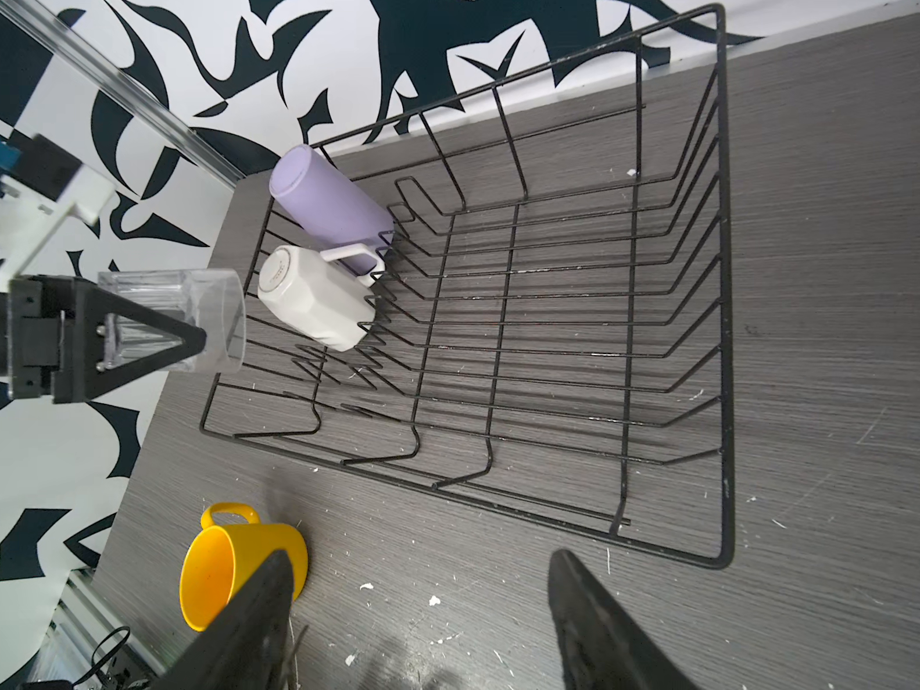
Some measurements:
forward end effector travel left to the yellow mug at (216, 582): 7.2 in
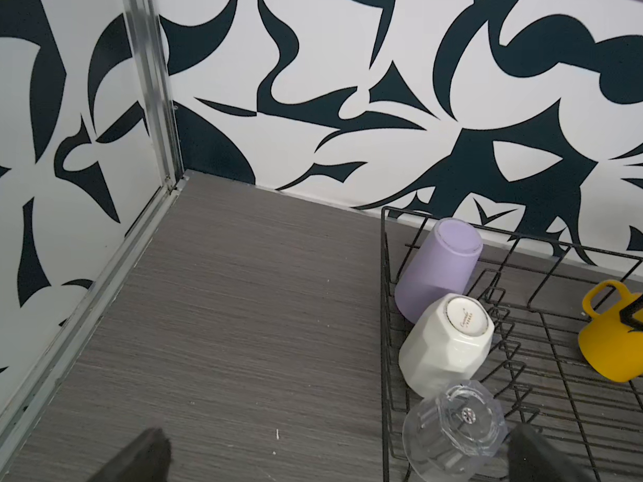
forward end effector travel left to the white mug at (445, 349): 8.3 in
